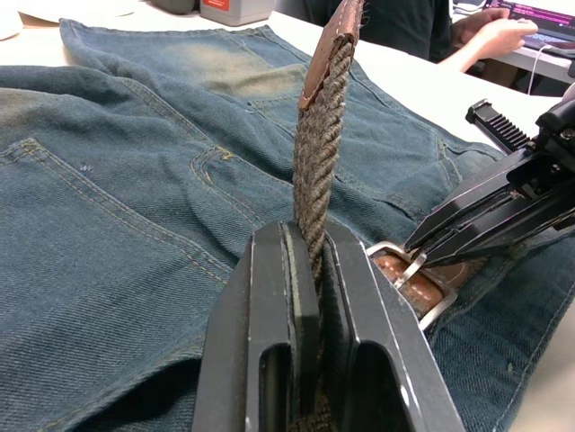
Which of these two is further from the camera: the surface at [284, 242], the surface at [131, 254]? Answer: the surface at [131, 254]
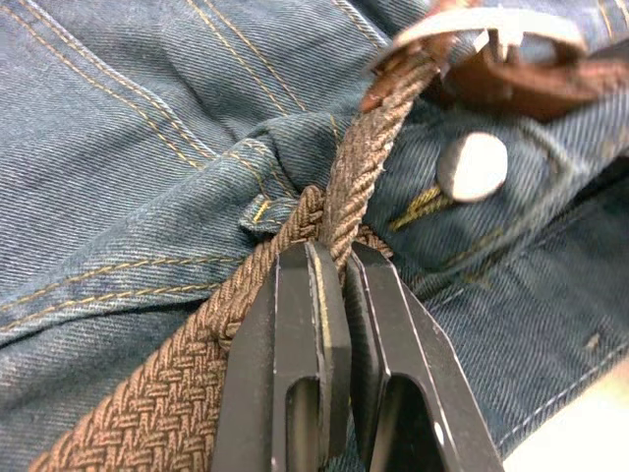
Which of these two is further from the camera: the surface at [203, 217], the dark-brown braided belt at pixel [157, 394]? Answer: the surface at [203, 217]
